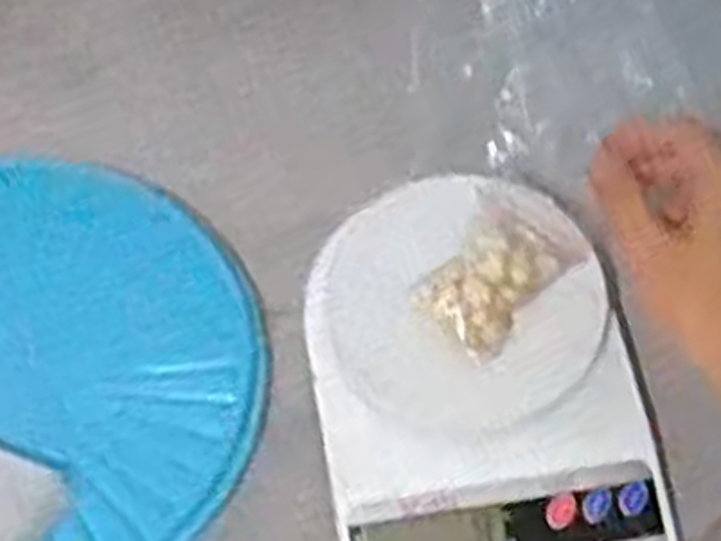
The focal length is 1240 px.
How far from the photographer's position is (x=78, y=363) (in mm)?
517

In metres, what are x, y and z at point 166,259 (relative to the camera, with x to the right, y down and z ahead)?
(-0.081, -0.004, 0.538)

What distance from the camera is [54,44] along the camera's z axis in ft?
2.116

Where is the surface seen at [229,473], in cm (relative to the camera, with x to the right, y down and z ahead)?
(-5.2, 8.2, 49.7)

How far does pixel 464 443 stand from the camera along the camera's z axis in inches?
18.80

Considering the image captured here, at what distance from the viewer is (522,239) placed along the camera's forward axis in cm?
49.7

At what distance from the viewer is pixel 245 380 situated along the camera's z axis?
51.2cm

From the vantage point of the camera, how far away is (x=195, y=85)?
2.123ft

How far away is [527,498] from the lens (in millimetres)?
474

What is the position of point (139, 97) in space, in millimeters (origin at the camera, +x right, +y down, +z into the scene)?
(-111, -86, 651)

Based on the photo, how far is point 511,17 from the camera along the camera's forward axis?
1.846ft

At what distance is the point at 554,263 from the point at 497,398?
0.059m

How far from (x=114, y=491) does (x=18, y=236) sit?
0.413ft

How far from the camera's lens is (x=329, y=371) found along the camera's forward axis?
0.497 metres

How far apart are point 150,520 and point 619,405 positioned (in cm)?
19.2
